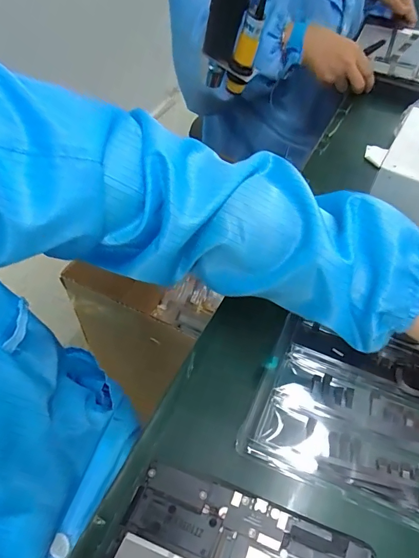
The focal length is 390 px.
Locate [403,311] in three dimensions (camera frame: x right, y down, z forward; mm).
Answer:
(135, 23, 256)

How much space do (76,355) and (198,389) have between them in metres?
0.258

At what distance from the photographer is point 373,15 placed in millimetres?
760

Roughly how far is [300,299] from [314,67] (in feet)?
1.632

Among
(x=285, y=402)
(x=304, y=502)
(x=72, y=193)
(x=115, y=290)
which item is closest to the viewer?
(x=72, y=193)

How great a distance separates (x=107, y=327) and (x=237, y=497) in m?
0.452

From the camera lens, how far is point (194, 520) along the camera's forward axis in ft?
0.757

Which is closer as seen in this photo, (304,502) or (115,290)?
(304,502)

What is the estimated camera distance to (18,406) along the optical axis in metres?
0.270

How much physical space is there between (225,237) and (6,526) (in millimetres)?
250

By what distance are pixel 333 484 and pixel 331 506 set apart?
1.4 cm

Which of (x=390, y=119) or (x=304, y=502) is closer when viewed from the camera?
(x=304, y=502)

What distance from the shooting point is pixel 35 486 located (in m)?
0.286

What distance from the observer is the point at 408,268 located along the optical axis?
254 mm

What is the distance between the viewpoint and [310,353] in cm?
31.6

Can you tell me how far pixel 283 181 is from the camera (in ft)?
0.967

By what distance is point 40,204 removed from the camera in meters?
0.232

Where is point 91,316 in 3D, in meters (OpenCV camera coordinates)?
(-0.187, 0.063, 0.649)

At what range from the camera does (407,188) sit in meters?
0.330

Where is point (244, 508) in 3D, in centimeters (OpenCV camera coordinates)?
(2.2, 14.5, 23.4)

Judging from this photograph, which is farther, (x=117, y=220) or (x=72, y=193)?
(x=117, y=220)

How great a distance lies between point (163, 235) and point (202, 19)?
0.491 m

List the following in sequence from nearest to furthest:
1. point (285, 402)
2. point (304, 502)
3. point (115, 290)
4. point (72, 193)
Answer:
point (72, 193) < point (304, 502) < point (285, 402) < point (115, 290)
